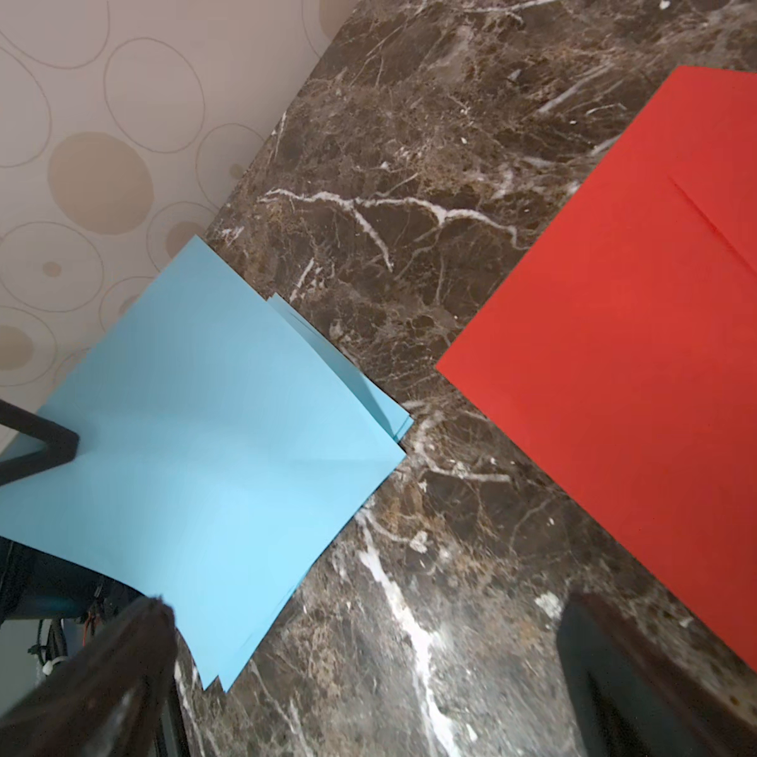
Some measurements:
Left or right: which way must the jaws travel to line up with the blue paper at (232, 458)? Left for the blue paper at (232, 458).
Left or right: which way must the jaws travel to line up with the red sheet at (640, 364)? Right for the red sheet at (640, 364).
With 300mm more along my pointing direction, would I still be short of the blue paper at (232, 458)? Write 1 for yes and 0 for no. 0
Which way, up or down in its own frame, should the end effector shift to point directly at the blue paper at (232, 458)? You'd move down.
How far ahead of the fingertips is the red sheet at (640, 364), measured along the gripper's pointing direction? 10.2cm along the approach axis.
